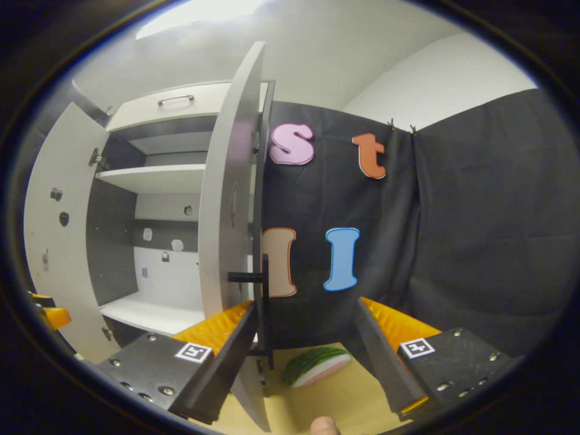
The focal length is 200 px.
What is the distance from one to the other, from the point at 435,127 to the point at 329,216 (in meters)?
0.849

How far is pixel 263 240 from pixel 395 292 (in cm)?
71.4

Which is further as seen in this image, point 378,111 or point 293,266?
point 378,111

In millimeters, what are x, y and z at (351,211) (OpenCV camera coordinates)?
(266, -32, 804)

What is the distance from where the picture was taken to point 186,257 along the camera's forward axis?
0.626 meters

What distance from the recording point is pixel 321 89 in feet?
5.721

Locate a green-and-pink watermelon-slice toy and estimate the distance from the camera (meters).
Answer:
[316,365], 0.480 meters

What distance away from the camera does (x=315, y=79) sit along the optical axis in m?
1.575

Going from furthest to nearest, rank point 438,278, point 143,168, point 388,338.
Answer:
point 438,278 → point 143,168 → point 388,338

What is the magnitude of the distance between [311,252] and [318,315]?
341 millimetres

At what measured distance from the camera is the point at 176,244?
62.4cm

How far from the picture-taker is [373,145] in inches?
33.50

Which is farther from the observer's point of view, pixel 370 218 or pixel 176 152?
pixel 370 218

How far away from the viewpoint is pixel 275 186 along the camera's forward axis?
0.757 metres

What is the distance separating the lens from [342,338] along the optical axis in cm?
76.6

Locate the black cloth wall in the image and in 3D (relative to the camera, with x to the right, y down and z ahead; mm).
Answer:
(458, 241), at (716, 114, 592)

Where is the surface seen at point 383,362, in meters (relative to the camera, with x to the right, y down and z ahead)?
(0.046, 0.083, 0.063)

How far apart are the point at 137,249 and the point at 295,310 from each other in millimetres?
718

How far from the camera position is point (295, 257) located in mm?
753
